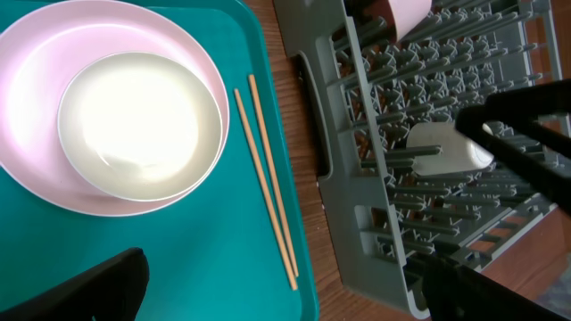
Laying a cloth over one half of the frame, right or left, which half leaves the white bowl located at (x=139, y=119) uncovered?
right
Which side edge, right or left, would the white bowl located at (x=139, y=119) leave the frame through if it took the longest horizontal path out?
right
